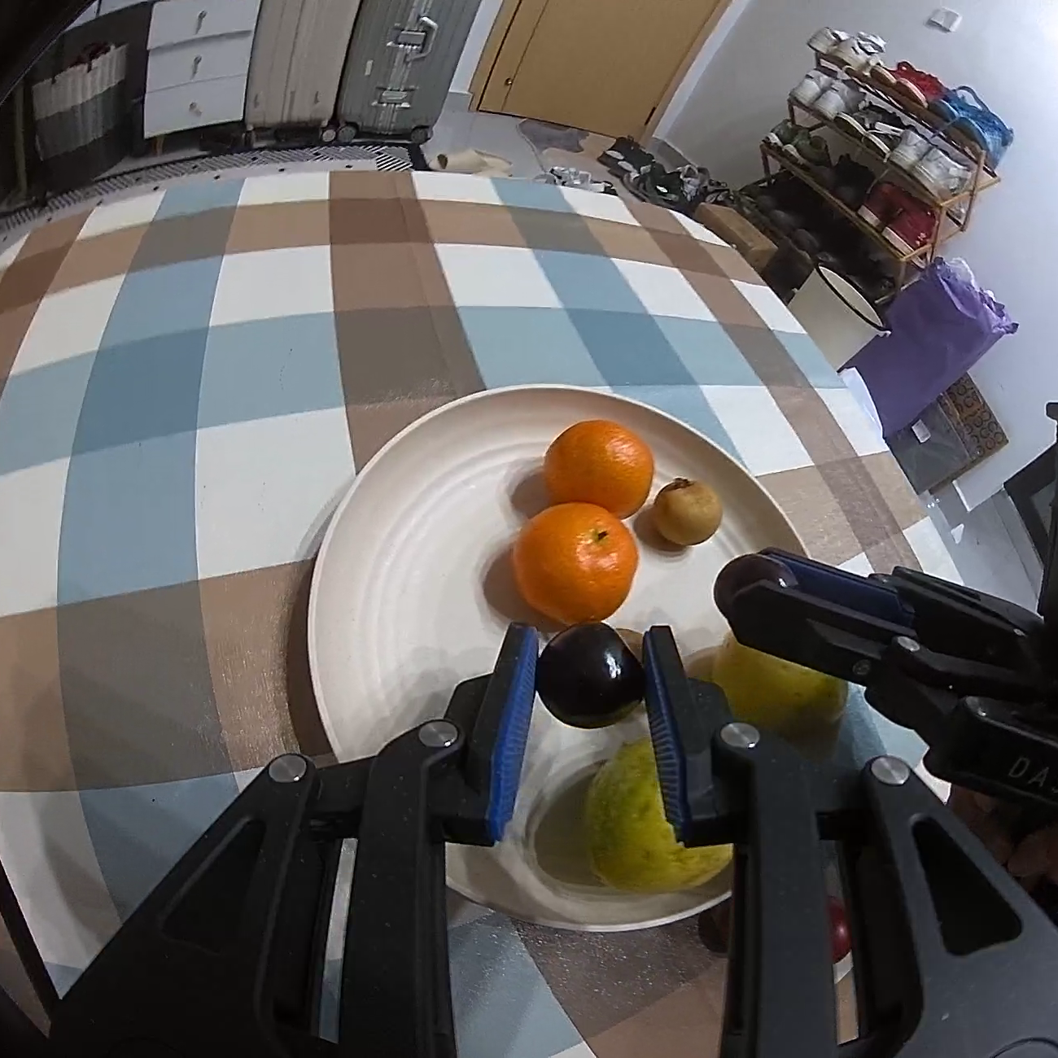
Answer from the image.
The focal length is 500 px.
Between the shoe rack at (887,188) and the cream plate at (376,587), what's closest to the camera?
The cream plate is in front.
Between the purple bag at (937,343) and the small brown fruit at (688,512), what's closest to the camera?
The small brown fruit is in front.
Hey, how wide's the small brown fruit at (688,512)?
2.9 cm, roughly.
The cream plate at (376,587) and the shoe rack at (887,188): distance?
Just about 155.2 cm.
